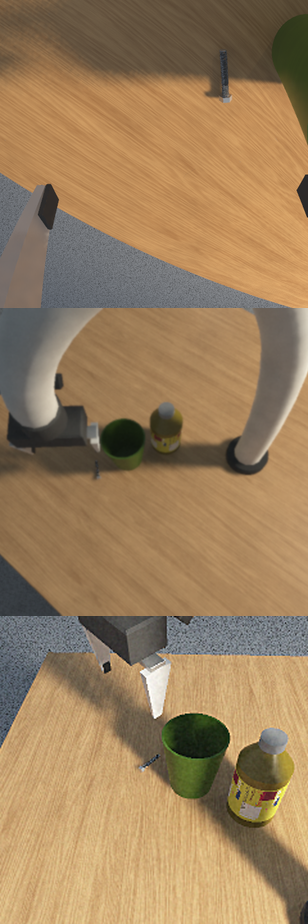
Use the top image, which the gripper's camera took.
Seen from the camera, the surface at [233, 169] lies at a depth of 0.260 metres.
The surface at [128, 268] lies at roughly 1.782 metres from the camera.
The surface at [28, 109] lies at a distance from the surface at [128, 130] of about 0.099 metres.
The bolt at [224, 77] appears at a camera distance of 0.193 metres.
